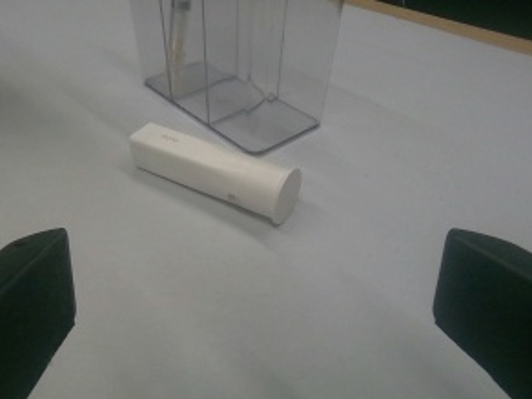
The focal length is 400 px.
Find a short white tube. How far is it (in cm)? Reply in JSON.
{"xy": [228, 175], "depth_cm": 18.0}
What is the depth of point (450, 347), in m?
0.140
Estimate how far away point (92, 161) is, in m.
0.224
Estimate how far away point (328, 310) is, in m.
0.152
